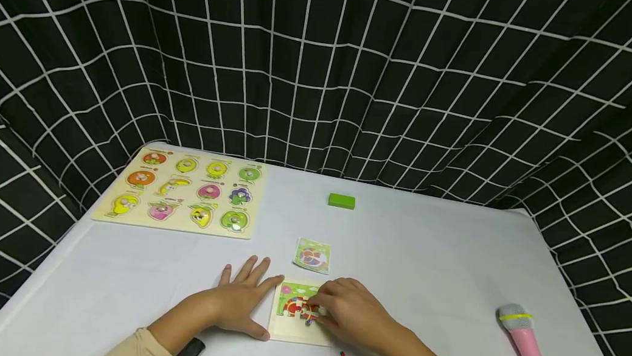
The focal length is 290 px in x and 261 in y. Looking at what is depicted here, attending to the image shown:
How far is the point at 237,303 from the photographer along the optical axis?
40.3cm

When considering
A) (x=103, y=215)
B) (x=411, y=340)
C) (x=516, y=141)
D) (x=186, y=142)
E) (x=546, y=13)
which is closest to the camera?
(x=411, y=340)

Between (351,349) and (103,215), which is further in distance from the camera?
(103,215)

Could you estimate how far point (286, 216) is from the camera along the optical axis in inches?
24.23

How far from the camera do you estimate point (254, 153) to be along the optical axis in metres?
0.71

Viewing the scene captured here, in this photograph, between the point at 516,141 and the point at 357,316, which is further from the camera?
the point at 516,141

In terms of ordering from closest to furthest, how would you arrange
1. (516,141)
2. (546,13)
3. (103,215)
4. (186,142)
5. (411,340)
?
(411,340) < (546,13) < (103,215) < (516,141) < (186,142)

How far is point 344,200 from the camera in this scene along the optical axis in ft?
2.19

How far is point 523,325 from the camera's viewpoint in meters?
0.50

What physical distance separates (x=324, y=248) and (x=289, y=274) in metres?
0.09

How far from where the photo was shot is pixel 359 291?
0.44m

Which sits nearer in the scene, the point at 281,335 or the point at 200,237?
the point at 281,335

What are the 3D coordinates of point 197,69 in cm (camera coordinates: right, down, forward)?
(-21.8, -22.2, 53.9)

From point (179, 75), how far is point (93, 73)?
13.5cm

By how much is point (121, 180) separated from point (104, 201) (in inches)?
2.38

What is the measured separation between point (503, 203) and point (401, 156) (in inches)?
15.43

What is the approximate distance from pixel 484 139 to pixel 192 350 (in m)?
0.69

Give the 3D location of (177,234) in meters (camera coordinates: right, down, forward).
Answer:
(-0.259, 0.118, 0.542)

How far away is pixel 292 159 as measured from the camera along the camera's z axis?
704 millimetres

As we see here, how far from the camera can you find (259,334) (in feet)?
1.42

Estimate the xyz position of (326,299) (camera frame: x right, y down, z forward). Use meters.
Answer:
(0.016, 0.201, 0.431)

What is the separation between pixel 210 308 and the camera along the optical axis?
374mm

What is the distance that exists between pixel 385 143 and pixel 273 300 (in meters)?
0.41
